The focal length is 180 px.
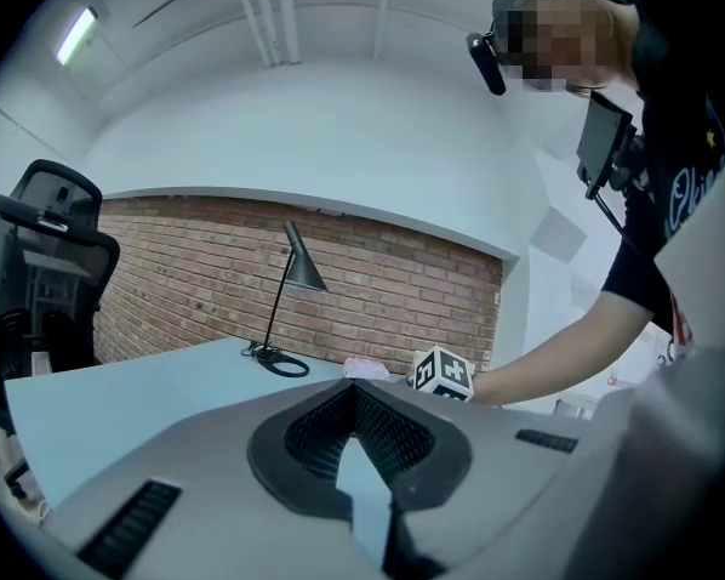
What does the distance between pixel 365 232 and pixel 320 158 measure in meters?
0.400

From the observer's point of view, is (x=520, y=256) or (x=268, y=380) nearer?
(x=268, y=380)

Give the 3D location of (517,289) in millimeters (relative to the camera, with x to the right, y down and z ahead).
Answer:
(759, -2, 755)

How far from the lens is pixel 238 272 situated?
29.39 inches

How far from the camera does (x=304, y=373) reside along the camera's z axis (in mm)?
534

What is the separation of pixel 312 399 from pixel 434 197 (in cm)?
87.7

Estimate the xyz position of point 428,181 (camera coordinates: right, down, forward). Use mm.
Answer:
(306, -495, 744)

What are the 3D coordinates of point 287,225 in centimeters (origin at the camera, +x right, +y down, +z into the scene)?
(-27.5, -24.2, 62.6)

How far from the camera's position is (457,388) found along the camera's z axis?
0.686 ft

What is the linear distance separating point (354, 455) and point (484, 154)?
1404 mm

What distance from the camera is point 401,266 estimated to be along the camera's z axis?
0.824 m

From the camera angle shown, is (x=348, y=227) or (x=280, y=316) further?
(x=348, y=227)

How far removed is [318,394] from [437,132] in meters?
1.245

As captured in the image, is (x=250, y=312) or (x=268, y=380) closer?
(x=268, y=380)

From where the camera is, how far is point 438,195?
74.0 cm

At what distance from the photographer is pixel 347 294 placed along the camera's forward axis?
2.579ft

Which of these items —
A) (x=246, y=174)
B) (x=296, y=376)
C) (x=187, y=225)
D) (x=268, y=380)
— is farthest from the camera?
(x=187, y=225)

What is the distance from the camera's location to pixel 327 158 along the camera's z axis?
70.8cm

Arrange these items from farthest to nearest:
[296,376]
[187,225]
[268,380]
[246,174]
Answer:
[187,225] → [246,174] → [296,376] → [268,380]

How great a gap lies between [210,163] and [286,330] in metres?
0.957

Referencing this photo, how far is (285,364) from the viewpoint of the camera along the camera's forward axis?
0.573 meters

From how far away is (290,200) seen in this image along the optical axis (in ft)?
2.424

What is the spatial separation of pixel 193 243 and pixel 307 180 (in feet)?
2.293
